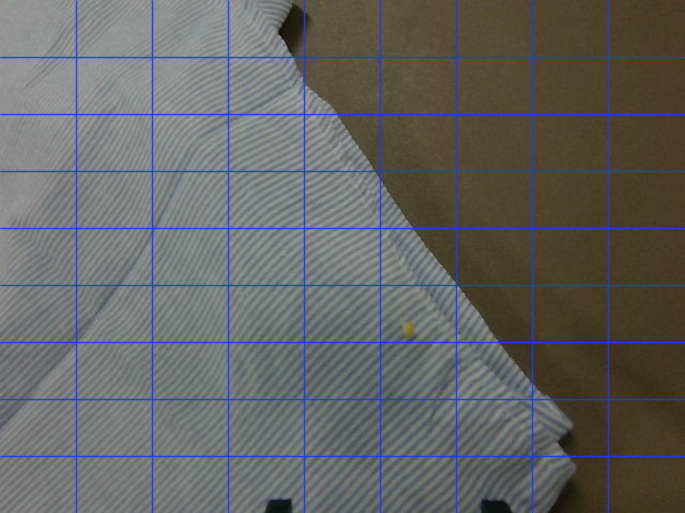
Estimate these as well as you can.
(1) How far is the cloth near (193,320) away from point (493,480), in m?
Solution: 0.112
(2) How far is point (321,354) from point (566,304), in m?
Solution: 0.084
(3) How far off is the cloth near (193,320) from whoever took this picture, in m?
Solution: 0.177
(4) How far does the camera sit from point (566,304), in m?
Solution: 0.166
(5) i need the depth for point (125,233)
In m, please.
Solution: 0.192
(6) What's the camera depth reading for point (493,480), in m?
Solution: 0.148
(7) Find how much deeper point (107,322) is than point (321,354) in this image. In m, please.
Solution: 0.034
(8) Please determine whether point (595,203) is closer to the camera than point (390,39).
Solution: yes
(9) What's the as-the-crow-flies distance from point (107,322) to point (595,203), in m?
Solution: 0.186
